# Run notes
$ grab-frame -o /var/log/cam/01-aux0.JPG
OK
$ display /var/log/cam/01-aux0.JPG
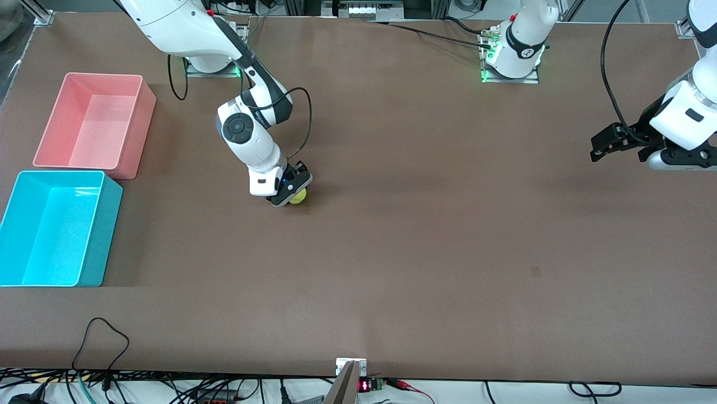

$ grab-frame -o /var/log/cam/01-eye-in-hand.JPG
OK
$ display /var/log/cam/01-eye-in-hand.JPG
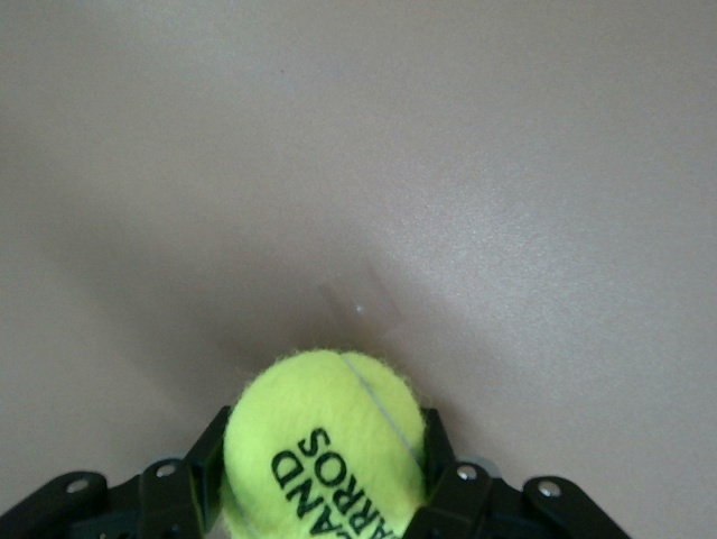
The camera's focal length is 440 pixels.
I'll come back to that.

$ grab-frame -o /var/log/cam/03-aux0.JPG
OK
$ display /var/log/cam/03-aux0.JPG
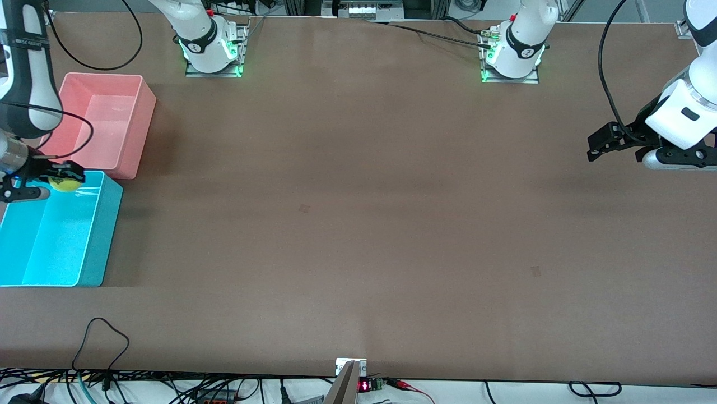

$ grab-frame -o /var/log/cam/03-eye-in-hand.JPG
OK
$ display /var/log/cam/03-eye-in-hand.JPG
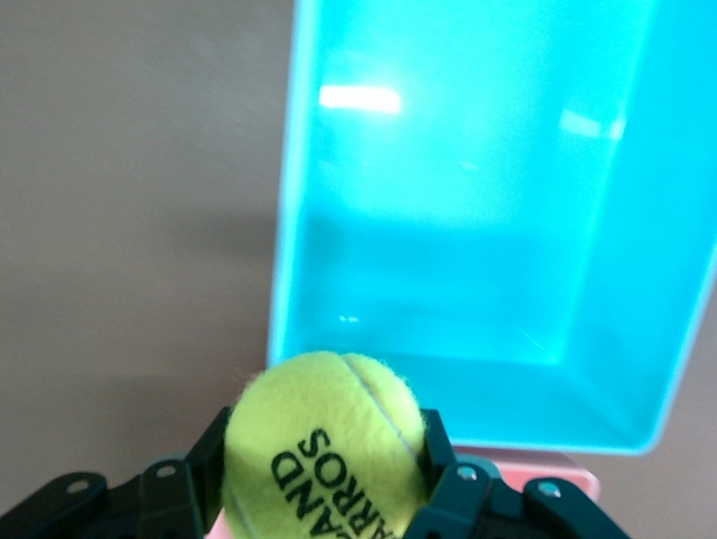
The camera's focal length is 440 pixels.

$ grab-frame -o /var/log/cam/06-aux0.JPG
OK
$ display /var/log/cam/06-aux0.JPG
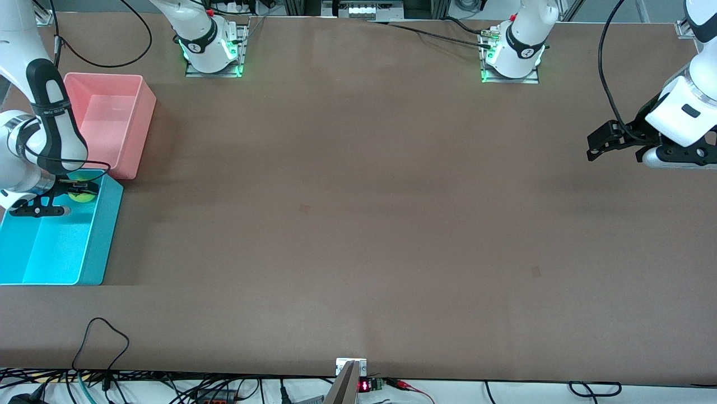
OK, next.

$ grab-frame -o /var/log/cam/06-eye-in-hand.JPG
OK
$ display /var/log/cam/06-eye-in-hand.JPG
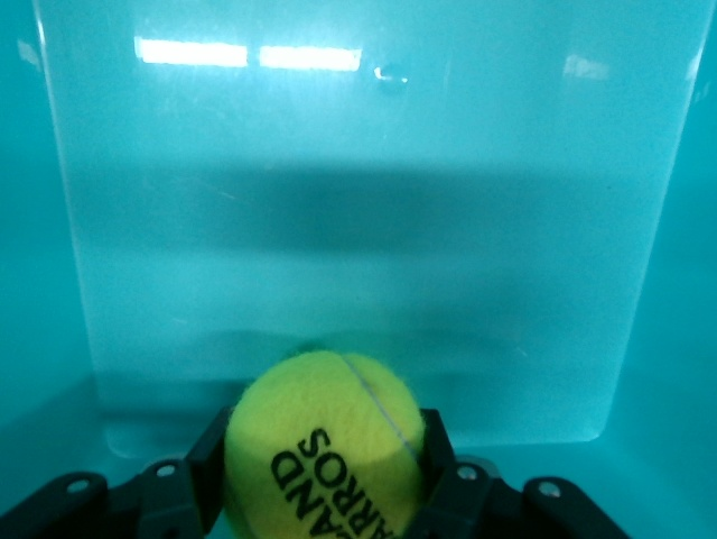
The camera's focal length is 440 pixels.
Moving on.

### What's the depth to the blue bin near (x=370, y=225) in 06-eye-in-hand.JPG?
160 millimetres

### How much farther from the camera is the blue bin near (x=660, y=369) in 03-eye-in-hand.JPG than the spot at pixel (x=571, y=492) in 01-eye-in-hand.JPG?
164 millimetres

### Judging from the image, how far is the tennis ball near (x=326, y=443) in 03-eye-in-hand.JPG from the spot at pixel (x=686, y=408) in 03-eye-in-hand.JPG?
415 millimetres

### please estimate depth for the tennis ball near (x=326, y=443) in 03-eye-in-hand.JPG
114 millimetres

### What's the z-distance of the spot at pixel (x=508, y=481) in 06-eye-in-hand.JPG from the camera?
181 millimetres

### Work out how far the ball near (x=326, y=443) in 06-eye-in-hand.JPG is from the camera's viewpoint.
114 millimetres

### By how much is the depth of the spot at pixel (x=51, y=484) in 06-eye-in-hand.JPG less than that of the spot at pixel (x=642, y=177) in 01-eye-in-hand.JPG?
63 millimetres

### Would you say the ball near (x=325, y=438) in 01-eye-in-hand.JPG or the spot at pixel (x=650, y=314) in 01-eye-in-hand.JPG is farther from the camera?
the spot at pixel (x=650, y=314) in 01-eye-in-hand.JPG

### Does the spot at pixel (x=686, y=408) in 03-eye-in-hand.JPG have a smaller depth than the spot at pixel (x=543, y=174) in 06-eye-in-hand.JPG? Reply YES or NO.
NO

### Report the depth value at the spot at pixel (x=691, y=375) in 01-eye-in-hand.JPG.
165 millimetres

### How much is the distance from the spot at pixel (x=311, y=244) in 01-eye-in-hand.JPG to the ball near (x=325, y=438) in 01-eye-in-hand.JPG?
87 millimetres

